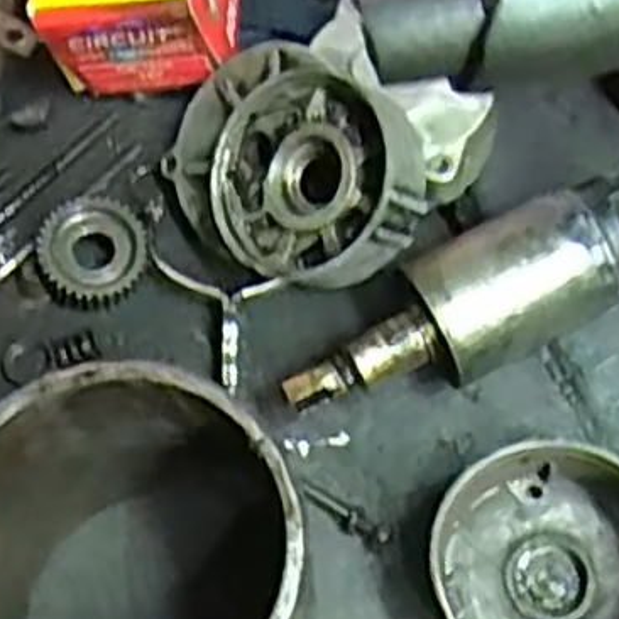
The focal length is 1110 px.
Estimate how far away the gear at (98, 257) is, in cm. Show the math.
Edge pixels: (34, 252), (148, 252)
Physical size ≈ 4.7 cm
Apparent size = 148 - 34 = 114 px
Depth = focal length * physical size / apparent size = 1110 * 4.7 / 114 = 45.8 cm
